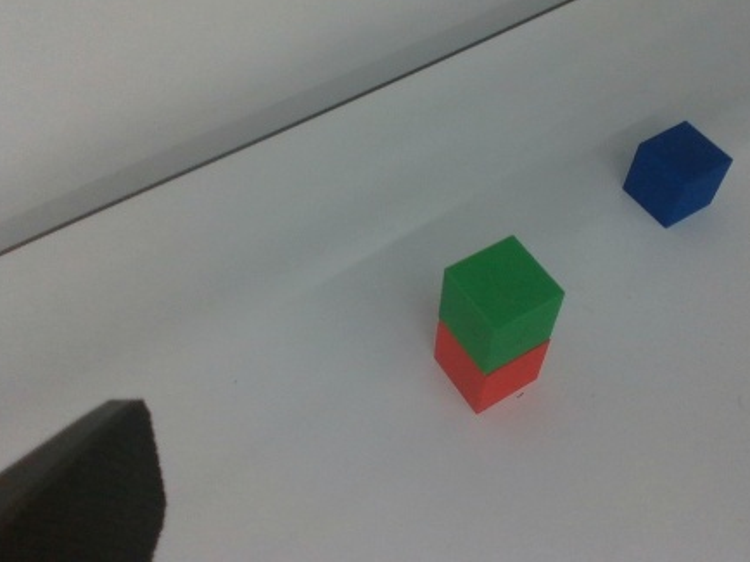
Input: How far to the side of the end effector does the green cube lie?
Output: right 36 millimeters
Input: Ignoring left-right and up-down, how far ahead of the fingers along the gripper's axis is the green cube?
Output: 291 millimeters
